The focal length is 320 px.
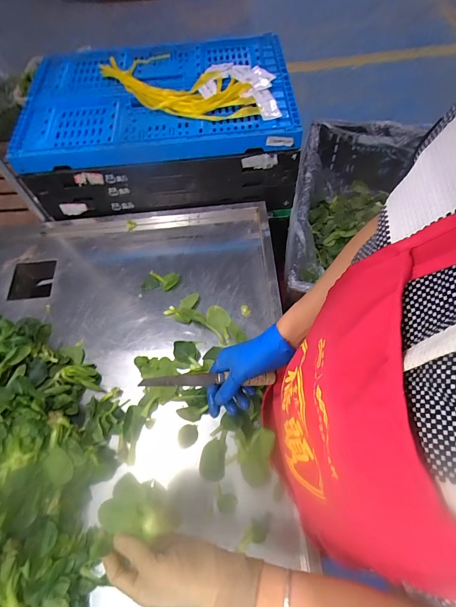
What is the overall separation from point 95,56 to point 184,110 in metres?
0.31

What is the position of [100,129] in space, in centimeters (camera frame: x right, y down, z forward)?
(-25.5, -35.0, 65.7)

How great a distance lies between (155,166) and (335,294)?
51.0 centimetres

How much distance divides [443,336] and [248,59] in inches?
29.46

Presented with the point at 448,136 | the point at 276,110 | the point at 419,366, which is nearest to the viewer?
the point at 419,366

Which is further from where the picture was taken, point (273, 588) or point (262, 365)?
point (262, 365)

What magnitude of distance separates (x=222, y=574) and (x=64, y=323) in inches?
20.52

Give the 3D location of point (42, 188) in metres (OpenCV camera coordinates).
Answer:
(-0.384, -0.237, 0.679)

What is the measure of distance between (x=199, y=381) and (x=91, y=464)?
8.82 inches

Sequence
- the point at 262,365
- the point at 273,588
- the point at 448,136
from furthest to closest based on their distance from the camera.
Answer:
1. the point at 262,365
2. the point at 273,588
3. the point at 448,136

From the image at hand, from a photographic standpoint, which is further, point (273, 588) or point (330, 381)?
point (273, 588)

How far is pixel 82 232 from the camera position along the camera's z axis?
2.489 feet

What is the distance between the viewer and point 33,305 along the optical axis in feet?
2.23

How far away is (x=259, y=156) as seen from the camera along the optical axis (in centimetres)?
63.6

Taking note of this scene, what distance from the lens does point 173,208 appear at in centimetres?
73.7

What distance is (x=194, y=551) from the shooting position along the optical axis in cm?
35.7

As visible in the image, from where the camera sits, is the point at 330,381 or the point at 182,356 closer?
the point at 330,381

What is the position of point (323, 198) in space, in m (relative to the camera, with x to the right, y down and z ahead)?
(0.300, -0.328, 0.992)

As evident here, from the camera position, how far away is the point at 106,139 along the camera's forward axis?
630mm

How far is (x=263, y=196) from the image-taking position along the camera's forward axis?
2.378 ft

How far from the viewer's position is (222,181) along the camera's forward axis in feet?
2.25

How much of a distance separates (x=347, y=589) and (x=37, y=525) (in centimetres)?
41.8

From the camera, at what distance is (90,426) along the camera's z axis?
54.3 cm
